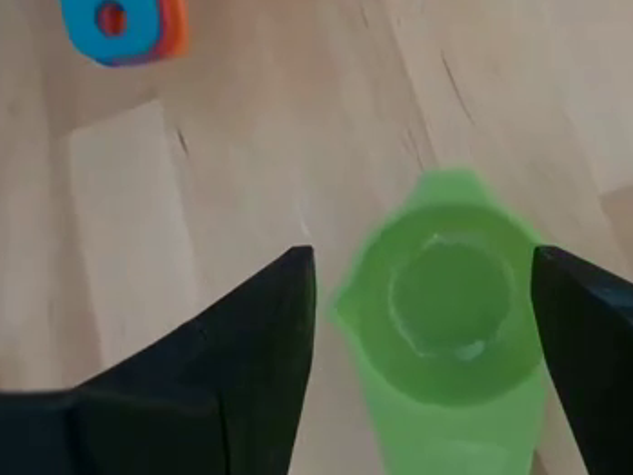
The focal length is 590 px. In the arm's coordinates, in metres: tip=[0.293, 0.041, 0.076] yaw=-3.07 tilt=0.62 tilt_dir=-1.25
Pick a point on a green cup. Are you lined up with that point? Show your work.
Green cup: pixel (436, 298)
Where the gripper would land if it went straight down: (450, 284)
Gap right in the image ≈ -0.005 m
Gap up in the image ≈ -0.005 m
Image right, in the arm's axes = (cos(yaw), sin(yaw)) = (cos(-3.07), sin(-3.07)) = (-0.997, -0.072)
Image up, in the arm's axes = (-sin(yaw), cos(yaw)) = (0.072, -0.997)
Move = gap right * image right + gap up * image up = -0.005 * (-0.997, -0.072) + (-0.005) * (0.072, -0.997) = (0.005, 0.005) m
Target = tip + move = (0.293, 0.041) + (0.005, 0.005) = (0.298, 0.046) m
Length of the move = sqrt(0.005^2 + 0.005^2) = 0.007 m
Lined up (within 0.02 m)? 0.007 < 0.02, so yes
